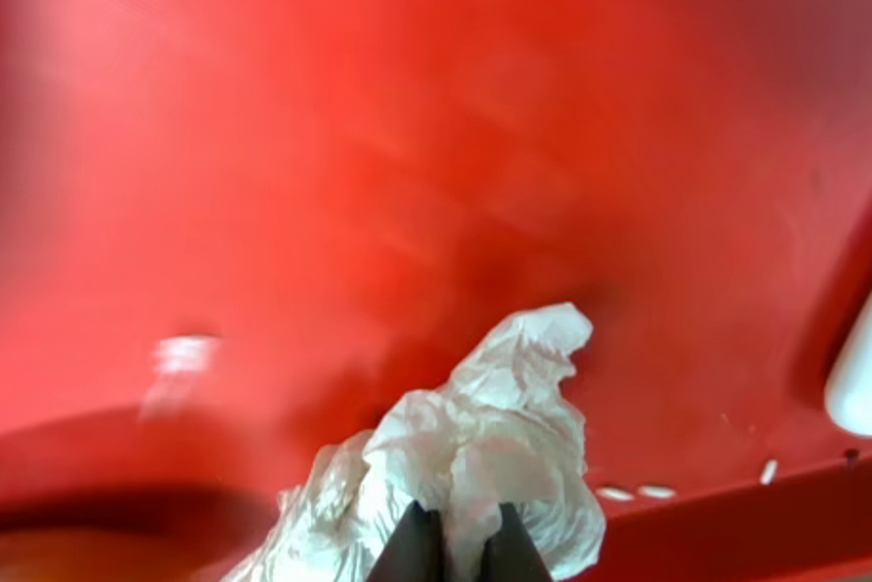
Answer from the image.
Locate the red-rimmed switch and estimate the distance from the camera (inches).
This image doesn't seem to have a red-rimmed switch in it.
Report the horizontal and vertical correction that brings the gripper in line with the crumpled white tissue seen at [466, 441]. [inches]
Shift it 0.0 inches right and 0.6 inches up.
